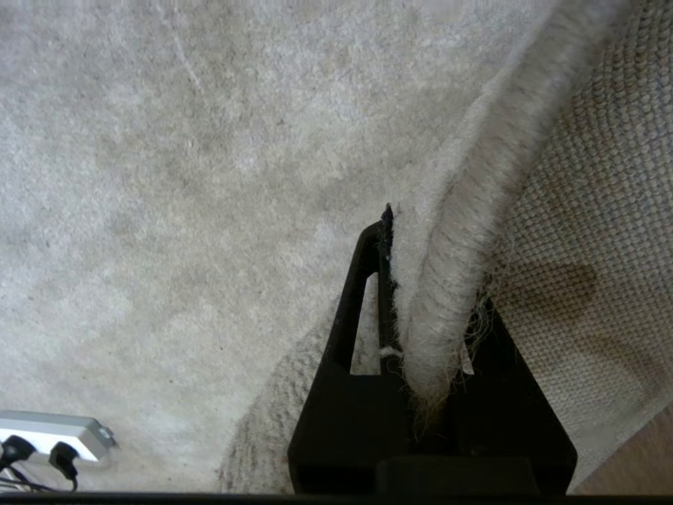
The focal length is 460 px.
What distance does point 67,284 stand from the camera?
457mm

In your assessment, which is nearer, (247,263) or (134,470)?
(247,263)

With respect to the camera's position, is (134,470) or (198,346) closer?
(198,346)

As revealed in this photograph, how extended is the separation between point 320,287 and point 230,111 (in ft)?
0.464

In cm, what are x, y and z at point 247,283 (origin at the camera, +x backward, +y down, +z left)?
(-37.7, 2.5, 7.1)

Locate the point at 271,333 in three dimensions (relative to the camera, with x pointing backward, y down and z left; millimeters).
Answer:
(-405, 72, 56)

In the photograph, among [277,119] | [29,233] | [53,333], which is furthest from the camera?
[53,333]

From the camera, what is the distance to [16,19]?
30.4 cm

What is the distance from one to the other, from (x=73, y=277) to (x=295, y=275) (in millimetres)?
236

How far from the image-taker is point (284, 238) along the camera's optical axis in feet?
1.104

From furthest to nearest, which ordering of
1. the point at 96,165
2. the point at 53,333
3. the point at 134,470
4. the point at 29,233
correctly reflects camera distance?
the point at 134,470, the point at 53,333, the point at 29,233, the point at 96,165

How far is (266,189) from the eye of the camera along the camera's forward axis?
317 millimetres

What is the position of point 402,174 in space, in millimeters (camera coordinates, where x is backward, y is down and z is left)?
(-278, -48, -41)

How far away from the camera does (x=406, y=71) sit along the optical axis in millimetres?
243

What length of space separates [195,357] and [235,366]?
4.4 cm

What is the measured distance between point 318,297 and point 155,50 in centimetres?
20.1

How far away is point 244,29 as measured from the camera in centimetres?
25.9

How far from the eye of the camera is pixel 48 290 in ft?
1.556

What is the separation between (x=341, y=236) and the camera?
319 mm

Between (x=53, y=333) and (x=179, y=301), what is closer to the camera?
(x=179, y=301)

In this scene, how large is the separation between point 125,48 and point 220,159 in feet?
0.281

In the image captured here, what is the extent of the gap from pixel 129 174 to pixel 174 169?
42 millimetres

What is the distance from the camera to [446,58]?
23.2 centimetres
